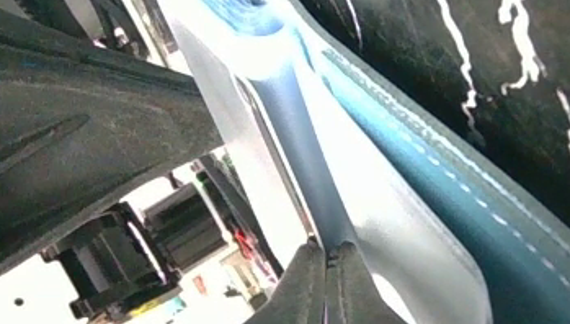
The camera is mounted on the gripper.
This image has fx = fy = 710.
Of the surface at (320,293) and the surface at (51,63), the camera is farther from the surface at (51,63).
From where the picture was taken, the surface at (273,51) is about 5 inches away.
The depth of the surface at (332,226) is 5 inches.
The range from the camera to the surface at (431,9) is 3 inches.
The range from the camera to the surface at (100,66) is 7 inches.
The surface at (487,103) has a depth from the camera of 3 inches.
